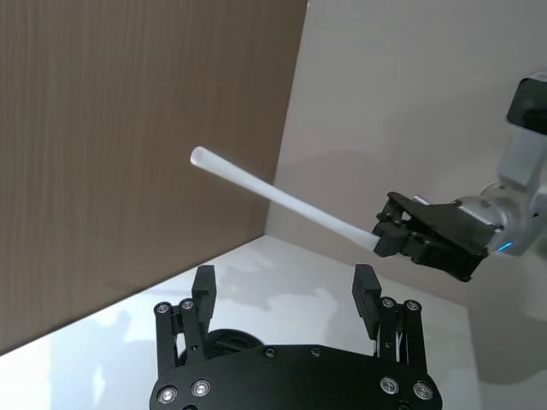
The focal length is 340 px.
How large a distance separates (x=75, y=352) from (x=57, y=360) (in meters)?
0.02

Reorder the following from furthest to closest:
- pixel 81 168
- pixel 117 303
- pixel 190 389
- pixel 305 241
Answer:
1. pixel 305 241
2. pixel 117 303
3. pixel 81 168
4. pixel 190 389

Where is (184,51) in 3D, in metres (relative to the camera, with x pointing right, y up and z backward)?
(-0.129, 0.227, -0.481)

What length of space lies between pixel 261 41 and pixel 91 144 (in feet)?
1.31

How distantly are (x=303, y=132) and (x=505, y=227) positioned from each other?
57.7 centimetres

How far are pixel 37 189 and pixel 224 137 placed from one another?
335 millimetres

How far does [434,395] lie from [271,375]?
46 mm

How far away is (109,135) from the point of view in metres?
0.41

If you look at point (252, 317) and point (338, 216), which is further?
point (338, 216)

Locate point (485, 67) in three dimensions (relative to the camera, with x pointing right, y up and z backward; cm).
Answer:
(40.1, 26.9, -63.4)

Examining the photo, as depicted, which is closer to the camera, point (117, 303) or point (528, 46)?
point (117, 303)

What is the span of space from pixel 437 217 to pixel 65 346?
446 mm

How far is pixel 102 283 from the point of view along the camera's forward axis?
1.584ft

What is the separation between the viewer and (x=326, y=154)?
2.677 feet

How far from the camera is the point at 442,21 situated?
648mm

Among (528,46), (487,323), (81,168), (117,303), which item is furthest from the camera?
(487,323)

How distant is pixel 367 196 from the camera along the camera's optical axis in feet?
2.60

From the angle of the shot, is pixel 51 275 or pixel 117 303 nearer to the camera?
pixel 51 275

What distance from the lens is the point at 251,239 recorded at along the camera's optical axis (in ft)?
2.88

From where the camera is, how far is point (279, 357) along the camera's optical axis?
10.5cm

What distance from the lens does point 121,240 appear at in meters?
0.49

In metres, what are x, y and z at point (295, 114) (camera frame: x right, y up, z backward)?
(0.052, 0.234, -0.828)

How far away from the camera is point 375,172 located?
2.537 ft
